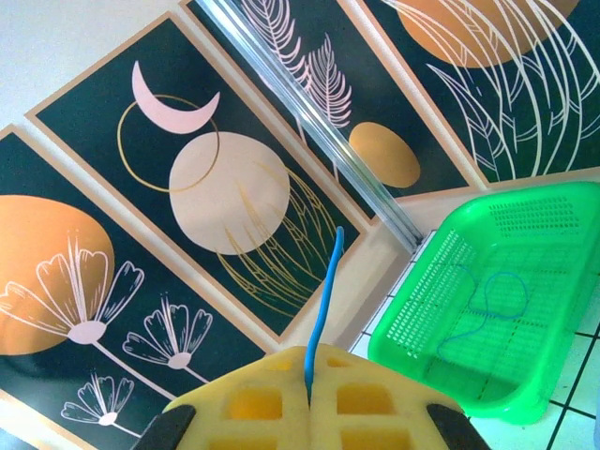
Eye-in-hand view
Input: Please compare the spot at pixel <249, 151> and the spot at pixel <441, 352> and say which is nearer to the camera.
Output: spot at pixel <441, 352>
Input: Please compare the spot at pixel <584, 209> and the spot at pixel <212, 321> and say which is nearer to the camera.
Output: spot at pixel <584, 209>
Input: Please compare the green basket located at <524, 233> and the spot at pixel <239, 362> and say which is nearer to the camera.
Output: green basket located at <524, 233>
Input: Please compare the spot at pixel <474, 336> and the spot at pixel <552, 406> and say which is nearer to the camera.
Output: spot at pixel <552, 406>
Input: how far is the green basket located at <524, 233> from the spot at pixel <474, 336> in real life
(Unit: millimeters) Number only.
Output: 205
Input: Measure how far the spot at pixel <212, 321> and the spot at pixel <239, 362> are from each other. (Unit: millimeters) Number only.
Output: 105
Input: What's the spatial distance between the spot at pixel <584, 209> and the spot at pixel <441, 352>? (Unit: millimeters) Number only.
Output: 301
